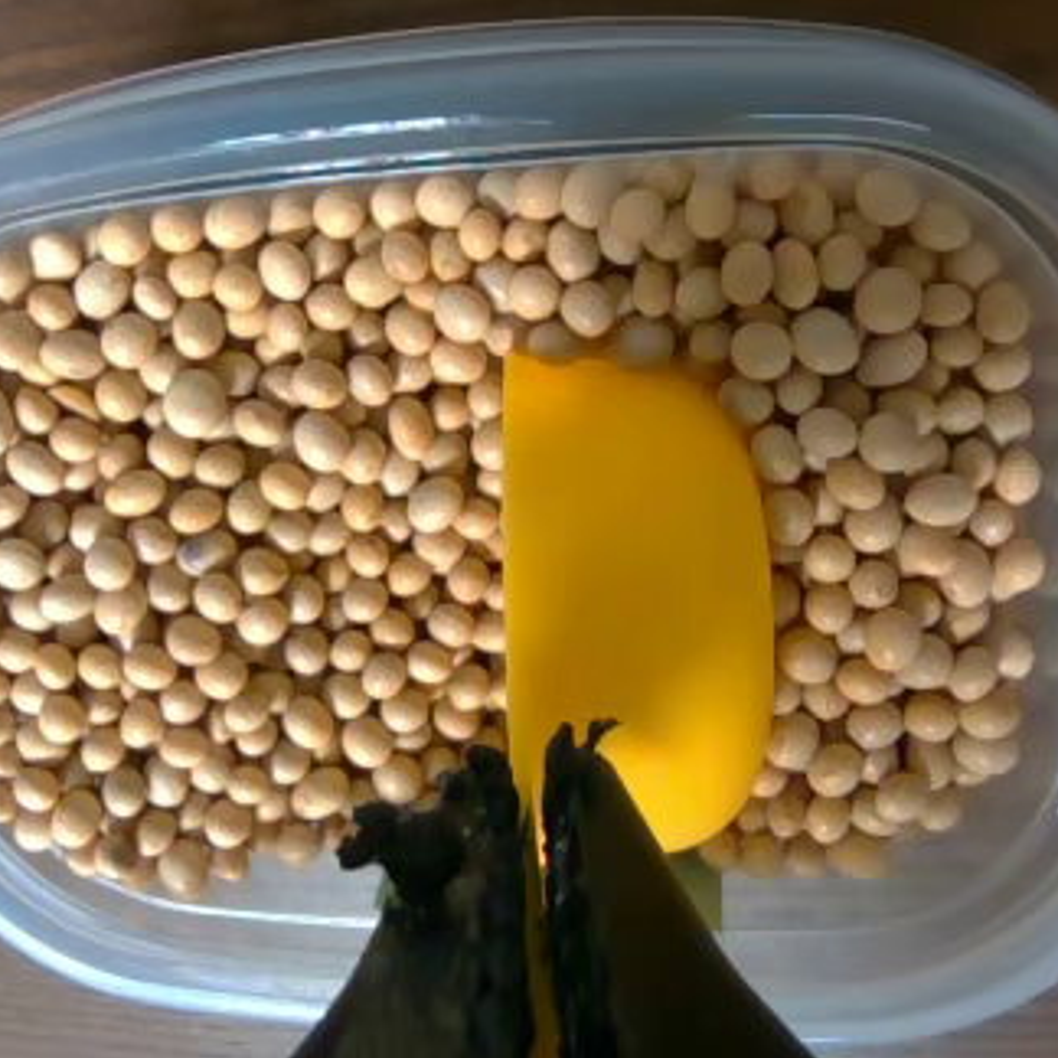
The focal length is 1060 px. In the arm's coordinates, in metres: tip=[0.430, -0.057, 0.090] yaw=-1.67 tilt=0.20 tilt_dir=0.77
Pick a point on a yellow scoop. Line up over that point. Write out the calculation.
Yellow scoop: at (638, 599)
Spot straight below the gripper: (535, 725)
Gap right in the image: about 0.010 m
Gap up in the image: about 0.013 m
Image right, in the arm's axes = (cos(yaw), sin(yaw)) = (cos(-1.67), sin(-1.67)) = (-0.099, -0.995)
Image up, in the arm's axes = (-sin(yaw), cos(yaw)) = (0.995, -0.099)
Move = gap right * image right + gap up * image up = 0.010 * (-0.099, -0.995) + 0.013 * (0.995, -0.099) = (0.012, -0.011) m
New position = tip + move = (0.430, -0.057) + (0.012, -0.011) = (0.442, -0.068) m
Distance to move = sqrt(0.012^2 + (-0.011)^2) = 0.016 m
Lined up before moving (within 0.02 m)? 0.016 < 0.02, so yes
